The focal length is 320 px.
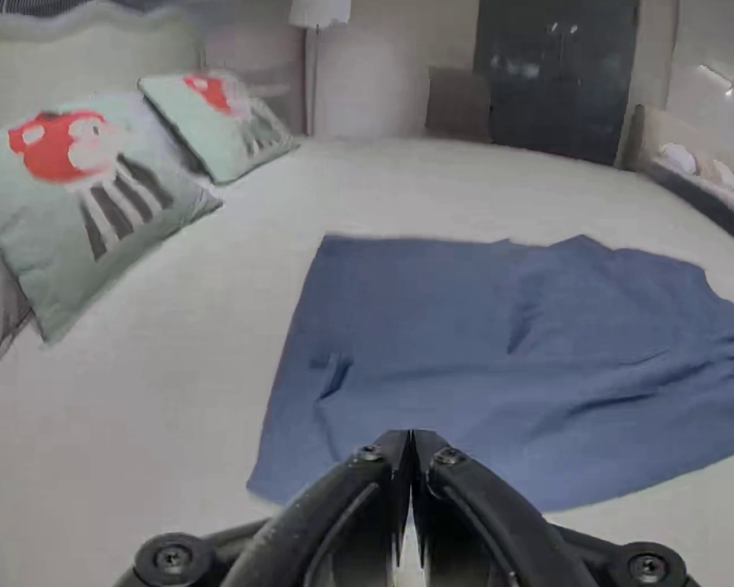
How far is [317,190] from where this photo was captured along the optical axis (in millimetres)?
640

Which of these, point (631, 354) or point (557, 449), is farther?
point (631, 354)

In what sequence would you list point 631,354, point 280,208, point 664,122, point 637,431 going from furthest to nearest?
point 664,122, point 280,208, point 631,354, point 637,431

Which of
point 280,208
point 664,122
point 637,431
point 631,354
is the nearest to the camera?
point 637,431

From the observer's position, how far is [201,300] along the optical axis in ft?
1.169

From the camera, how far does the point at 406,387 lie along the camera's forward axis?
9.88 inches

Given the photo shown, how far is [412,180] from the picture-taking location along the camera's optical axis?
2.256ft

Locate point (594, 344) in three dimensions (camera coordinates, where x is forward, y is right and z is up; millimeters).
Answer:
(267, 226, -52)

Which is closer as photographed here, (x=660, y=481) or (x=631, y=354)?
(x=660, y=481)

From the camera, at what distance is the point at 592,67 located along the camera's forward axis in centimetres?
182.1

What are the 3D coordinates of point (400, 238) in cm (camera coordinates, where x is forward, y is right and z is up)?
(45.4, 4.7, 7.8)

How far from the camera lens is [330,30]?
6.691 feet

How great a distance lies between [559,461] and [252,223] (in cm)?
53.0

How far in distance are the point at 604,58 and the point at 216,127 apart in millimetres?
2999

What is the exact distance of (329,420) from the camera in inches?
9.01

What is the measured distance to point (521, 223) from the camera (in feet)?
1.654

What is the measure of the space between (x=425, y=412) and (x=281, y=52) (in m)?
2.535

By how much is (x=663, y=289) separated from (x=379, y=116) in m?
2.562

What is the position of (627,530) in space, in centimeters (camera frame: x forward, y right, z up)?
(12.8, 16.7, -16.3)

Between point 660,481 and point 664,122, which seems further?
point 664,122

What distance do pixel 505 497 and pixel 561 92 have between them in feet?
10.056

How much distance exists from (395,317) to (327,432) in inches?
5.45

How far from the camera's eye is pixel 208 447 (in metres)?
0.211
